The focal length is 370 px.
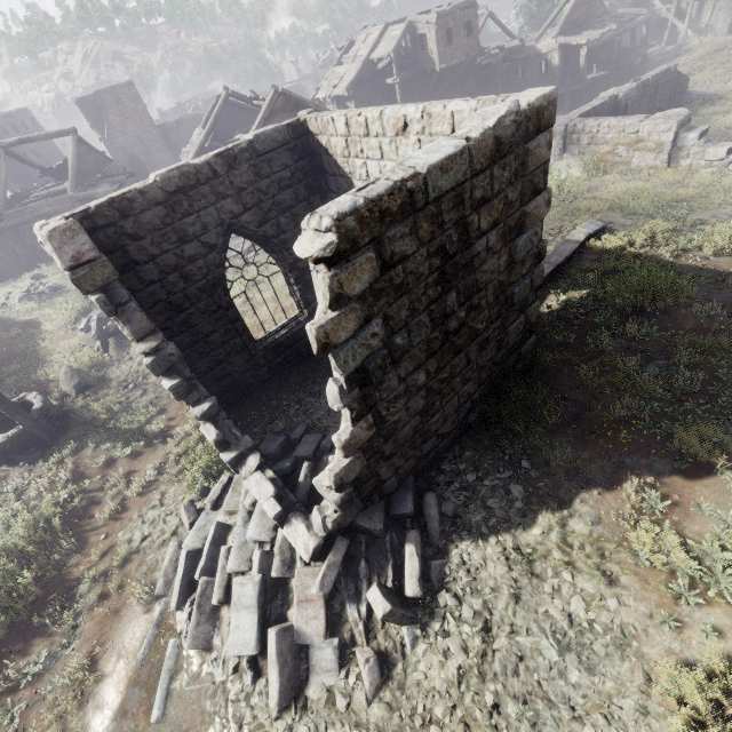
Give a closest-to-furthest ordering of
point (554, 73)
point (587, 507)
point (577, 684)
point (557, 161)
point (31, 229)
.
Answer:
point (577, 684)
point (587, 507)
point (557, 161)
point (31, 229)
point (554, 73)

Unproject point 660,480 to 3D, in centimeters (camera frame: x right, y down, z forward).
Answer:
(419, 164, 521)

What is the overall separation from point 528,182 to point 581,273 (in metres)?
5.03

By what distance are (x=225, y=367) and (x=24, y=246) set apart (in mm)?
23937

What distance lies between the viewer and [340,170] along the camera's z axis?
27.3 feet

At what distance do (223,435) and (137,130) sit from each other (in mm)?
49652

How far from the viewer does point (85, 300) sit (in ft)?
56.4

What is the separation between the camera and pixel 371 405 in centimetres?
480

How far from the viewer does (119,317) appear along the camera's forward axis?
235 inches

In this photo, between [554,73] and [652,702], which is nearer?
[652,702]

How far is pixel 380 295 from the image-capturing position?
4102 mm

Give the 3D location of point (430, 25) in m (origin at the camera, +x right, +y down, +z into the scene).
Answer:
(4.61, -24.27, 26.11)

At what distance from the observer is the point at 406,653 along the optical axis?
15.5ft

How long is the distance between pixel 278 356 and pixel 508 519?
23.4 feet

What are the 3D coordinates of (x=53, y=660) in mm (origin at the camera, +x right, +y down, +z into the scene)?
(-4861, 4577, 5688)

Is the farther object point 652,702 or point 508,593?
point 508,593

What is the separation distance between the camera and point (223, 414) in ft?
22.0

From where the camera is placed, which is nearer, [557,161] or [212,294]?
[212,294]

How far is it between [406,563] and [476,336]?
11.9ft

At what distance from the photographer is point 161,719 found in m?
4.80

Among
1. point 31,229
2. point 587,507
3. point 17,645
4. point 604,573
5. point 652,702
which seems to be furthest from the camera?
point 31,229

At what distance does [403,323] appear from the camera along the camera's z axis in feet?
15.0

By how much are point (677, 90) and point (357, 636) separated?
110ft
